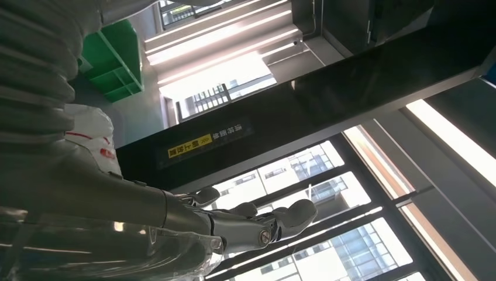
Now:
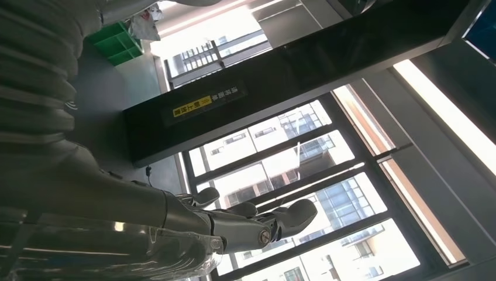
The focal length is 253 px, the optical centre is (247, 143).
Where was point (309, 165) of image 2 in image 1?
[320, 208]
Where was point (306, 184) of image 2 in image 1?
[319, 230]
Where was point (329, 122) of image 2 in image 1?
[341, 163]
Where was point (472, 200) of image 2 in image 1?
out of view
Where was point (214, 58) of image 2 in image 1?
[225, 100]
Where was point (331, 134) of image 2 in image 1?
[344, 176]
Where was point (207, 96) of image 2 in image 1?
[207, 135]
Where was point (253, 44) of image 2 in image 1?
[263, 87]
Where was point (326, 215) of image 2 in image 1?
[342, 262]
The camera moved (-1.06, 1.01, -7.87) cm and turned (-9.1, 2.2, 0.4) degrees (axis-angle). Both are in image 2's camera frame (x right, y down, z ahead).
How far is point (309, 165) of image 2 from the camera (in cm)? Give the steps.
Same point in image 1: (320, 208)
Lens distortion: small
Corrected for the turn = (320, 208) rotated by (9.1, -2.2, -0.4) degrees = (308, 166)
Disparity in x = 308 - 309 = -1 px, too small to triangulate
Depth ≈ 294.8 cm
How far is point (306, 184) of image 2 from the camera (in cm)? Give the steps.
Same point in image 1: (319, 230)
Lens distortion: small
Corrected for the turn = (319, 230) rotated by (9.1, -2.2, -0.4) degrees = (306, 186)
Disparity in y = 186 - 184 = 2 px, too small to triangulate
Depth ≈ 285.1 cm
